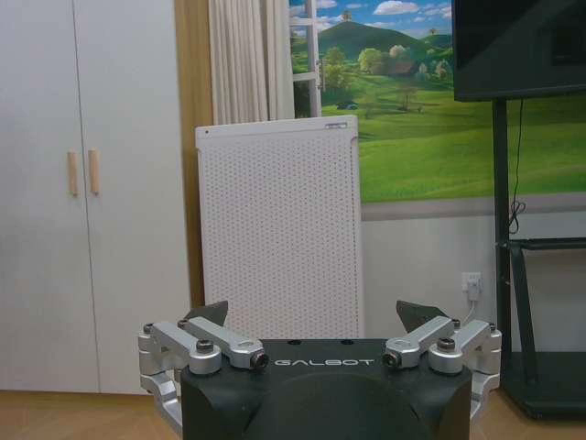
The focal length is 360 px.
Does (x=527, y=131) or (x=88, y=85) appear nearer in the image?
(x=88, y=85)

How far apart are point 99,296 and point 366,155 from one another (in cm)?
130.3

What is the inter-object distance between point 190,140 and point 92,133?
1.224 ft

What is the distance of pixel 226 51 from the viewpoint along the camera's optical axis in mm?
1636

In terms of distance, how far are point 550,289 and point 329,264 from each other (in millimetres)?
1126

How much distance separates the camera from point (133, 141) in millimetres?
1360

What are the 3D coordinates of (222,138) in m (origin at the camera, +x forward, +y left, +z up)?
(1.261, 0.245, 0.297)

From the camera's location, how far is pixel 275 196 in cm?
124.1

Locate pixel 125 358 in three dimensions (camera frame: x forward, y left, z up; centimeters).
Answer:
(142.6, 66.3, -53.2)

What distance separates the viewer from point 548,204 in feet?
5.256

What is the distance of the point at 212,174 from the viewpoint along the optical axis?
1271 millimetres

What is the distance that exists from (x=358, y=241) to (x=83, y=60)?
48.47 inches

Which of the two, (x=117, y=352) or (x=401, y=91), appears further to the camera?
(x=401, y=91)

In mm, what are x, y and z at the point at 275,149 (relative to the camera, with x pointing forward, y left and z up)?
(1231, 62, 253)

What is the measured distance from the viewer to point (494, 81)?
4.484ft

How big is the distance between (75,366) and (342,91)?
1668 millimetres

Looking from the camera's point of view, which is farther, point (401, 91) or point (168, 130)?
point (401, 91)

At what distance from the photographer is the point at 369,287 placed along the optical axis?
1.742m

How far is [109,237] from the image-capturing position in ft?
4.598

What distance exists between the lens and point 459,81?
1382 millimetres

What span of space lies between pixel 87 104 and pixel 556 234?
6.696 ft
